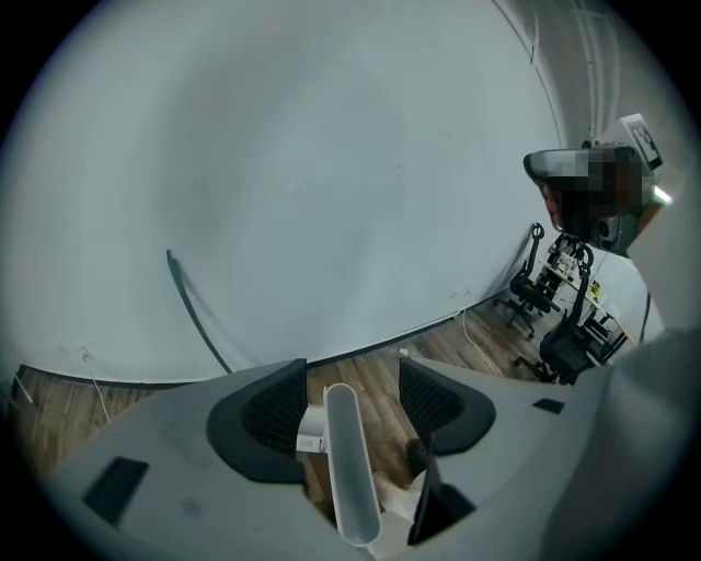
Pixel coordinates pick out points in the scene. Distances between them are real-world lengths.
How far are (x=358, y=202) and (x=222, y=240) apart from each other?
37.6 cm

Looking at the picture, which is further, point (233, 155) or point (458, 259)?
point (458, 259)

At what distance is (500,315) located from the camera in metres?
1.54

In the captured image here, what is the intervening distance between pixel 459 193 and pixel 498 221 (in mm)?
541

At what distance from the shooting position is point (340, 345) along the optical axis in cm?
82.4

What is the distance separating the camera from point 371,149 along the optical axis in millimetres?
369

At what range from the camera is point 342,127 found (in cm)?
31.1

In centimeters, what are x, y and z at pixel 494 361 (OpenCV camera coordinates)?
(115.1, 67.1, 104.1)

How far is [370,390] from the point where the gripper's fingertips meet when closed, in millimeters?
883

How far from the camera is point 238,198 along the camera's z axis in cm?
31.3

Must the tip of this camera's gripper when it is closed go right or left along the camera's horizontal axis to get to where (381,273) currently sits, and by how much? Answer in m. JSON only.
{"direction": "right", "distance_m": 0.099}

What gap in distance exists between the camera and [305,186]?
1.200 feet

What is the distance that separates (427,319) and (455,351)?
349 millimetres

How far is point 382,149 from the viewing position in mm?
378

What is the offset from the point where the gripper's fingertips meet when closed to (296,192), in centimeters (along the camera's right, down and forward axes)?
(-15.0, -26.7, 25.5)

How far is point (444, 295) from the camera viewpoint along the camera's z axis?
0.99 meters

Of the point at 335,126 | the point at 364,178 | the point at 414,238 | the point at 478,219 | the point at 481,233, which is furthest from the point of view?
the point at 481,233

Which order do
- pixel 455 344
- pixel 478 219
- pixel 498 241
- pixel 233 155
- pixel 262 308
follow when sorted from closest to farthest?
pixel 233 155 → pixel 262 308 → pixel 478 219 → pixel 498 241 → pixel 455 344

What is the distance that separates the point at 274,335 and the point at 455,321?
55.99 inches

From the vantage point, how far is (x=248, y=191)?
31.4cm

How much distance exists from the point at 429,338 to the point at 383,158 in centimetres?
118.5

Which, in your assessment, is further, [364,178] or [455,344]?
[455,344]

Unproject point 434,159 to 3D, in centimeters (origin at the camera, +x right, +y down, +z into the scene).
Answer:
(26.0, -39.4, 44.1)

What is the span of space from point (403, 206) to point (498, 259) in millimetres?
1224

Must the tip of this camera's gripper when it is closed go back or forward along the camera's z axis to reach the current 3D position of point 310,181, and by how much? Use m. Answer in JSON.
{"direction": "forward", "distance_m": 0.254}

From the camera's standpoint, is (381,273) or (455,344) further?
(455,344)

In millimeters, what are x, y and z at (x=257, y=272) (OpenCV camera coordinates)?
(-278, -22, 436)
